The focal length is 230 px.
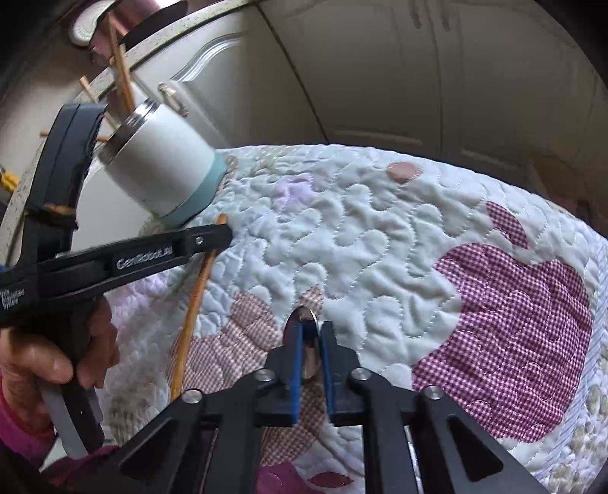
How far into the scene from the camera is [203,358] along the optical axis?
0.490ft

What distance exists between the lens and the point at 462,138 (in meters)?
0.52

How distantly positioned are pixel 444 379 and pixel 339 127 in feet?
2.95

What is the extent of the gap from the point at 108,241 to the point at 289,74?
2.330 ft

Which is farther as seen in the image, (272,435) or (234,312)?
(234,312)

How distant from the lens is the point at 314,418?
0.359 ft

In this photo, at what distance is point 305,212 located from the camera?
16.5cm

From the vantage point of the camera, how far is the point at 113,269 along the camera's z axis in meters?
0.07

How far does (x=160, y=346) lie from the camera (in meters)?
0.17

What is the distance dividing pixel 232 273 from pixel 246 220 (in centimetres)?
4.7

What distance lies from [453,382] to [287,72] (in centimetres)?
84.6

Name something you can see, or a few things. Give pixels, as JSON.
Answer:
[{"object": "spoon", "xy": [308, 341]}]

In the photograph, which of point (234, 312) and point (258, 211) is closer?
point (234, 312)

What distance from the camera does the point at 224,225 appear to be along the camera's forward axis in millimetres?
177

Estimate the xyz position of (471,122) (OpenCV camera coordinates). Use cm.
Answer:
(47.1, -42.0, 44.2)

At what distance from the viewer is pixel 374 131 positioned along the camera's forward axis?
0.70m

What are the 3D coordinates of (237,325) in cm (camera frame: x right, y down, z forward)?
(-4.6, 3.7, 15.0)

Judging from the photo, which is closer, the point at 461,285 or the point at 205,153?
the point at 461,285
